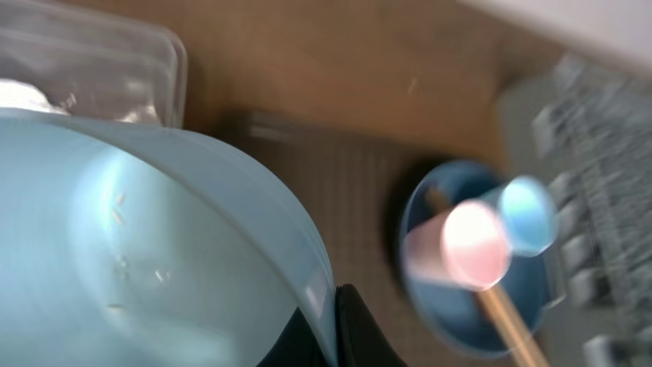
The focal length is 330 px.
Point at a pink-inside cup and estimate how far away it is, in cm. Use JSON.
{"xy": [455, 248], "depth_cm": 29.3}
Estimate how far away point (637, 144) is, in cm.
54.4
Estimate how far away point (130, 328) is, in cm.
12.2
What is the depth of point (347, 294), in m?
0.085
